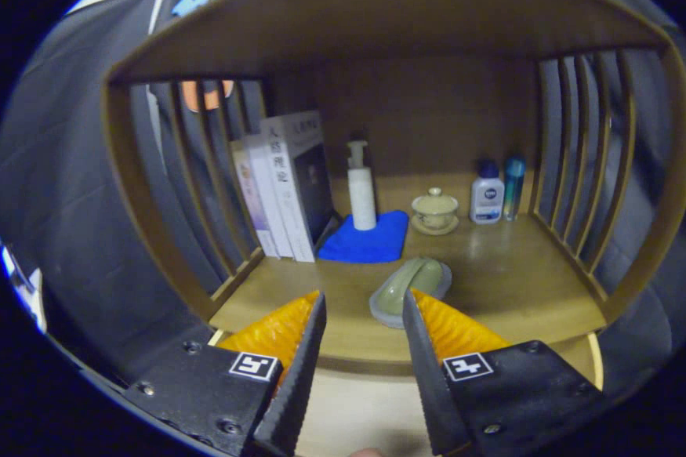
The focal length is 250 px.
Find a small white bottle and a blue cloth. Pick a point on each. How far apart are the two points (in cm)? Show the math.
Small white bottle: pixel (486, 187), depth ≈ 41.3 cm
Blue cloth: pixel (353, 246), depth ≈ 39.9 cm
Gap in the image plane ≈ 25.6 cm
Depth gap = 41.3 − 39.9 = 1.4 cm
Straight-line distance = √(gap in the image plane² + depth gap²) = √(25.6² + 1.4²) = 25.6 cm
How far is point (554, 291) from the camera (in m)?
0.24
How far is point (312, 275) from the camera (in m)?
0.36
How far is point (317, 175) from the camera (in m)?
0.44
